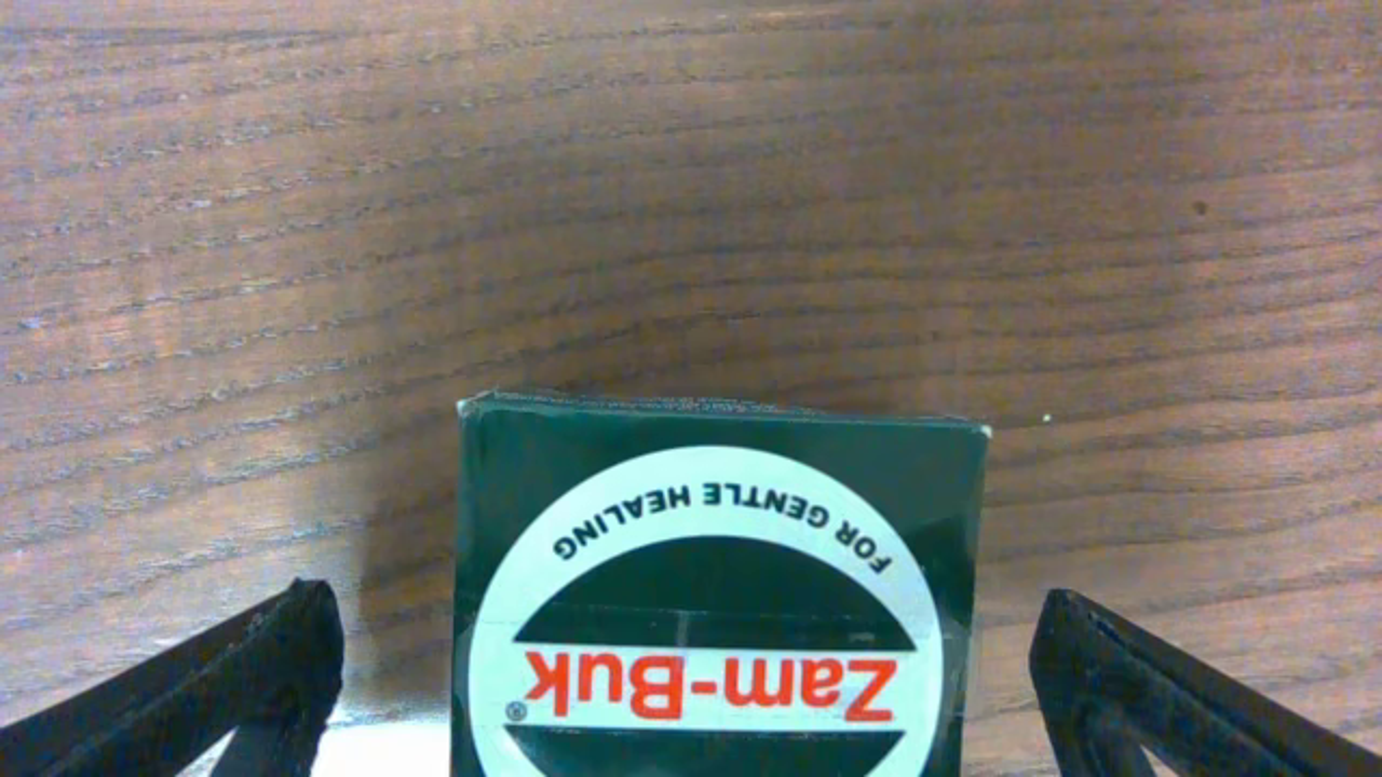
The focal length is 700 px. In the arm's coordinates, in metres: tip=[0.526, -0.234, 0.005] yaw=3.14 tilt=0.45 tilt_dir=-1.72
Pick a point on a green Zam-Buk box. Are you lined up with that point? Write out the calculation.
Green Zam-Buk box: at (717, 560)
Where the gripper would land: (683, 642)
Gap right in the image ≈ 0.003 m
Gap up in the image ≈ 0.015 m
Image right, in the arm's axes = (cos(yaw), sin(yaw)) = (cos(3.14), sin(3.14)) = (-1.000, 0.002)
Image up, in the arm's axes = (-sin(yaw), cos(yaw)) = (-0.002, -1.000)
Move = gap right · image right + gap up · image up = 0.003 · (-1.000, 0.002) + 0.015 · (-0.002, -1.000) = (-0.003, -0.015) m
Target = tip + move = (0.526, -0.234) + (-0.003, -0.015) = (0.523, -0.249) m
Length of the move = √((-0.003)² + (-0.015)²) = 0.015 m
Lined up (within 0.02 m)? 0.015 < 0.02, so yes
